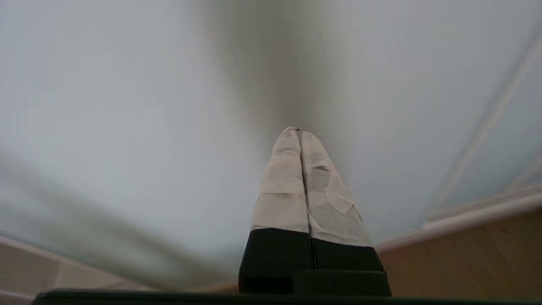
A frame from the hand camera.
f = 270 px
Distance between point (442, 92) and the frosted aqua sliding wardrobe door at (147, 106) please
It's about 16.2 in.
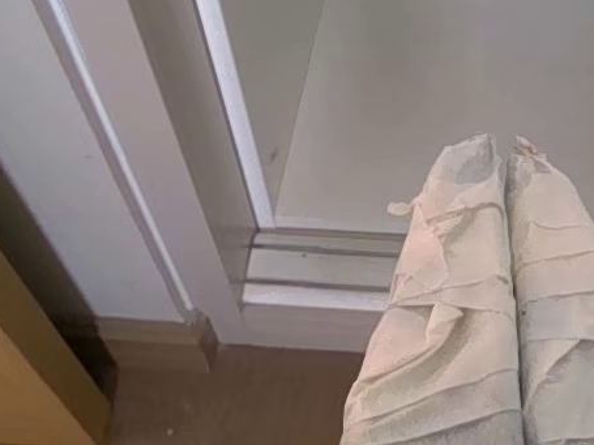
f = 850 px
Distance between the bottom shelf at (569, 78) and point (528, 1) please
It's about 6.1 in.
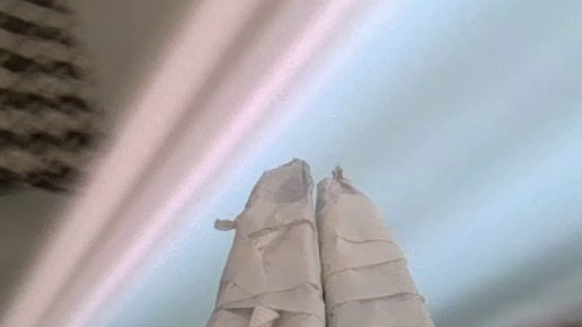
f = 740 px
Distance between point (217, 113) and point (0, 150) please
It's about 9.5 in.
